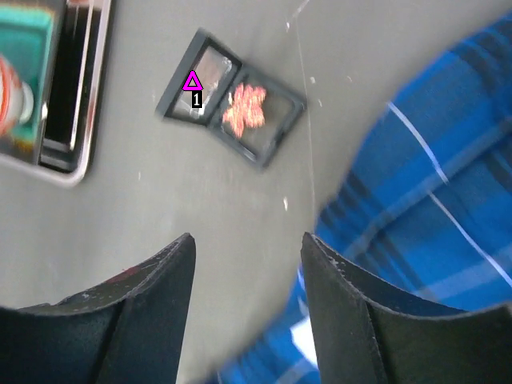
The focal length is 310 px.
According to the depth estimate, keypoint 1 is 24 cm from the camera.
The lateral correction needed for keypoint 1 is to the left.
